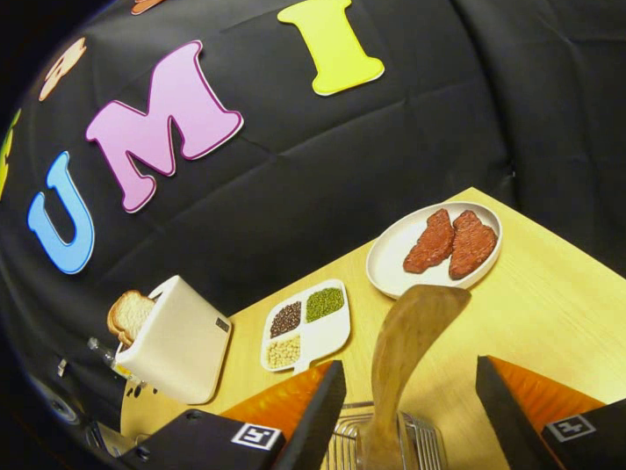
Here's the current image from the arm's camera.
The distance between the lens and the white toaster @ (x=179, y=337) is 0.397 m.
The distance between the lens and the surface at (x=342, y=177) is 0.591 m.
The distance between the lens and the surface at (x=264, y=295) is 0.670 m.
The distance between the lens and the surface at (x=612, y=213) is 0.403 m.
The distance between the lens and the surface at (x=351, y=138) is 0.562 m.
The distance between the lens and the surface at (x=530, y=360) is 0.169 m.
